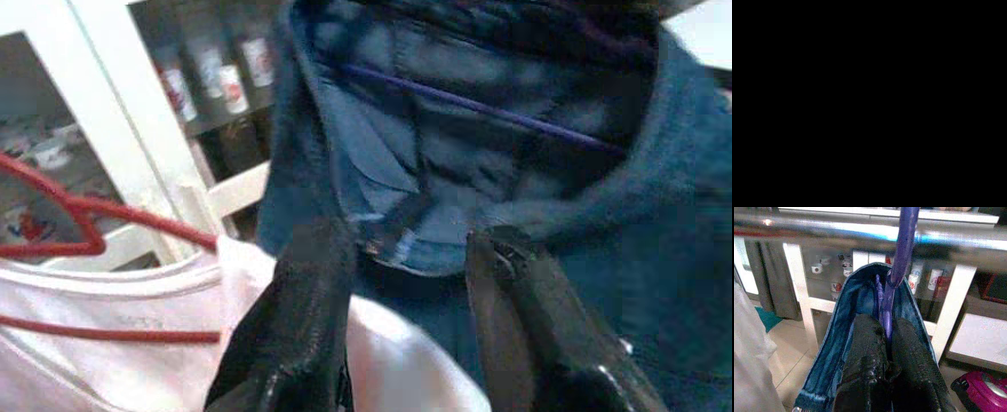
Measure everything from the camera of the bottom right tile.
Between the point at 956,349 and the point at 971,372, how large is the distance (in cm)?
29.8

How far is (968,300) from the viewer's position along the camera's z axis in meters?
0.651

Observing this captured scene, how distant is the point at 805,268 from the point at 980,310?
73.1 cm

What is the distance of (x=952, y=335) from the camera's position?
72.1 centimetres

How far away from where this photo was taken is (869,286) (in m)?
0.171

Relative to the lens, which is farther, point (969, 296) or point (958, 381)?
point (958, 381)

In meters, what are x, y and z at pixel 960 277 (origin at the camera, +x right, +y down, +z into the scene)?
(0.299, -0.096, 0.568)

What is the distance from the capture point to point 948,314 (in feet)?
2.124

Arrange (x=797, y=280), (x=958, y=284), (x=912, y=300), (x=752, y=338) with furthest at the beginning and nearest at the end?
(x=797, y=280) → (x=958, y=284) → (x=752, y=338) → (x=912, y=300)

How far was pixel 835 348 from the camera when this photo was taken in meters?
0.182

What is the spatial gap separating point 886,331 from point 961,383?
1.034m

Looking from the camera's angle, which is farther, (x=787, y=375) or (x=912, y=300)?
(x=787, y=375)

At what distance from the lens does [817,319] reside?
93.8 centimetres

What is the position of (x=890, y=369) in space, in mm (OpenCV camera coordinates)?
(8, 23, 63)

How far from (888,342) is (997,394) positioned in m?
0.986

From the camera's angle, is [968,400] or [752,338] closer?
[752,338]

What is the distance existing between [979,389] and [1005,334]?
34.5 centimetres

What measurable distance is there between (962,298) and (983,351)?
26.6cm

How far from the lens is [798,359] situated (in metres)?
1.119

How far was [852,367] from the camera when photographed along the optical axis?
2.39 inches

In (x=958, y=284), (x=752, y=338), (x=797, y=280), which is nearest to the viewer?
(x=752, y=338)

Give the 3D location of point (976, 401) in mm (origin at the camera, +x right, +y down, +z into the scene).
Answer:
(501, 446, 809)

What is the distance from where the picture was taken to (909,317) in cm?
14.0
